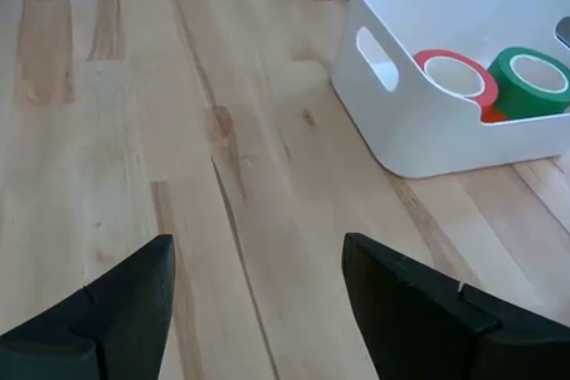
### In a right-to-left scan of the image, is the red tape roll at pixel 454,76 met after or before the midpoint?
before

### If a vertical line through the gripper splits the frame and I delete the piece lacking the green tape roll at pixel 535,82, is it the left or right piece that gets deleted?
left

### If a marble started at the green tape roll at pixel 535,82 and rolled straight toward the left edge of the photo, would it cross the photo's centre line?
yes

